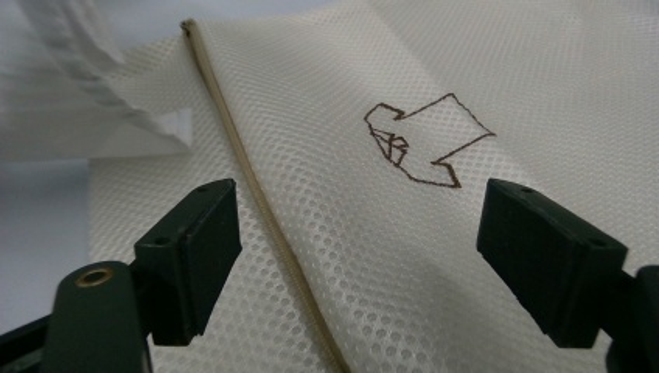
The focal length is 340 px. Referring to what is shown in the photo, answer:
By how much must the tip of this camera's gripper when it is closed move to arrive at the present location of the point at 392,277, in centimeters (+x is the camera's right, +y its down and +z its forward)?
(1.4, 2.6, 0.7)

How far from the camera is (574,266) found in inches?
2.64

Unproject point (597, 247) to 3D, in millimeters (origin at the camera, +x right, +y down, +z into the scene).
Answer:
(52, 12, 65)

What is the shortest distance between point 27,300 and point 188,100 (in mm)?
113

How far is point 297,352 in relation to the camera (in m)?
0.110

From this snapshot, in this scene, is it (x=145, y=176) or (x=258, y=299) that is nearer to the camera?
(x=258, y=299)

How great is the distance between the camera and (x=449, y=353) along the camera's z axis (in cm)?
10.7

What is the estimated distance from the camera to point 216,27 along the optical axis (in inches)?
8.46

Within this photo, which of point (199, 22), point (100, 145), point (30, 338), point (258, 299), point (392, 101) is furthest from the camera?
point (199, 22)

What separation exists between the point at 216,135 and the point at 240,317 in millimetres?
88

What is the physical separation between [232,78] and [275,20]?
0.282 feet

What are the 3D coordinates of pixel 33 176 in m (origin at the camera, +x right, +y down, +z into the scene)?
(-0.149, -0.005, 0.169)

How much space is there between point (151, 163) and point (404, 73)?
0.479ft

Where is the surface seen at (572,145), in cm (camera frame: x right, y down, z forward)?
(12.1, -2.0, 16.7)

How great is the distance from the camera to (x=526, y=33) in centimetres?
22.1

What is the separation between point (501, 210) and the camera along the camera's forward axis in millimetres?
91

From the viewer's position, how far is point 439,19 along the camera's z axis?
233 millimetres

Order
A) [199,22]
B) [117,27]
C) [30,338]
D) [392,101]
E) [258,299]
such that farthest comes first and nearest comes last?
[117,27] > [199,22] > [392,101] > [258,299] > [30,338]

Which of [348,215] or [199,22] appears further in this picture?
[199,22]

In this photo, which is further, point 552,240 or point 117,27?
point 117,27

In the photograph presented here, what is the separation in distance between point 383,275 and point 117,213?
4.69 inches

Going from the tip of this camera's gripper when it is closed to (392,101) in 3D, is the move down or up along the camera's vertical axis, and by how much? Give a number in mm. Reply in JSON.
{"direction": "up", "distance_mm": 53}

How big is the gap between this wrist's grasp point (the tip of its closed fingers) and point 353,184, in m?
0.031

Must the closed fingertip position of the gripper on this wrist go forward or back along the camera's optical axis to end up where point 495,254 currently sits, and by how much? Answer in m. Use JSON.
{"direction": "back", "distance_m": 0.019}

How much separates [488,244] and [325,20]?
0.198m

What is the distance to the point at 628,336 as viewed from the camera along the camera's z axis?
62 mm

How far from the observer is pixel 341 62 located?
205 millimetres
